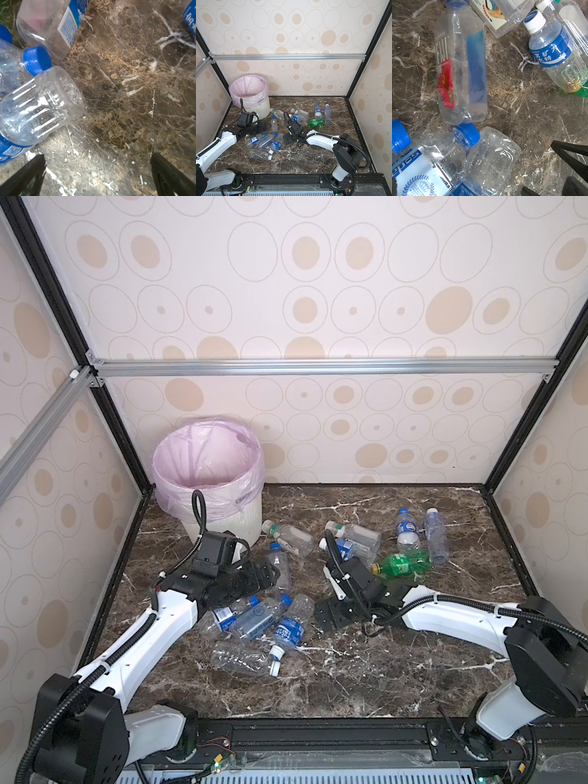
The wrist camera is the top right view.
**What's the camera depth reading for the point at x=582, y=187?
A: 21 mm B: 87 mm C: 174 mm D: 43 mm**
B

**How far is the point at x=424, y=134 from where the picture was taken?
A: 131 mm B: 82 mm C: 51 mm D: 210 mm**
D

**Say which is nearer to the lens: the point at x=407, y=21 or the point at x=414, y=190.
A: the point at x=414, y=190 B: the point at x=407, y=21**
A

